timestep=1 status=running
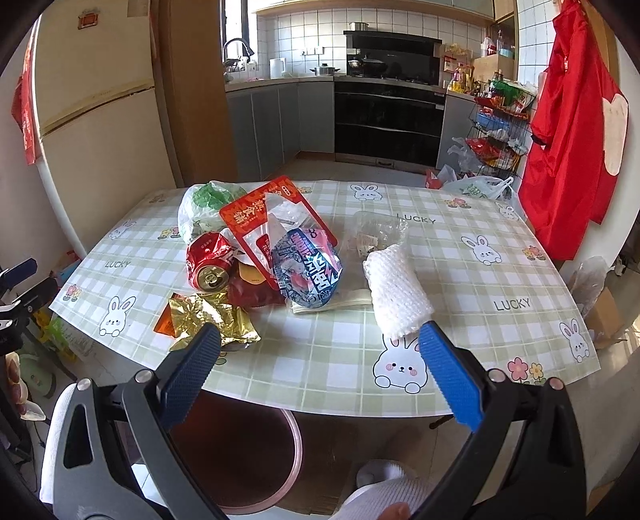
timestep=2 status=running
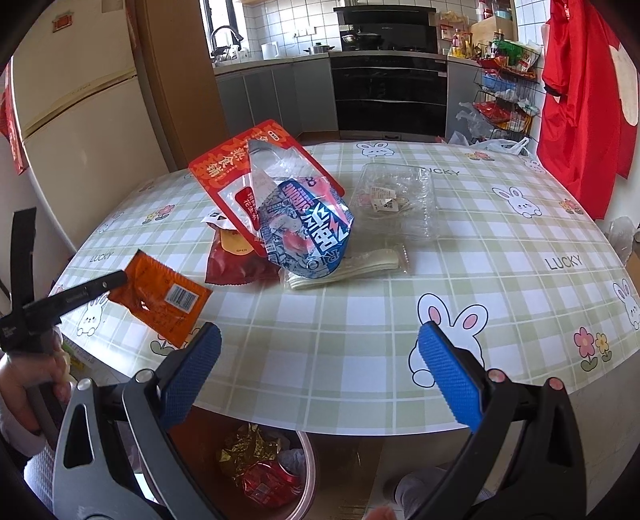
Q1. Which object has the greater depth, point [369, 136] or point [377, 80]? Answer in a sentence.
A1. That's point [369, 136].

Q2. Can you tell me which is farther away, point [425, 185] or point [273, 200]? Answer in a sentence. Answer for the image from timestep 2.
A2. Point [425, 185] is the farther one.

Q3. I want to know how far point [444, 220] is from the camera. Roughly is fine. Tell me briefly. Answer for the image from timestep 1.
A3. 21in, roughly.

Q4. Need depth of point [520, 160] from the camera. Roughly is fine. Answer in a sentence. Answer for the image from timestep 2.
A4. Its depth is about 18in.

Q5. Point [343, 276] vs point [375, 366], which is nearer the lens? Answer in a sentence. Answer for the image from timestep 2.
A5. That's point [375, 366].

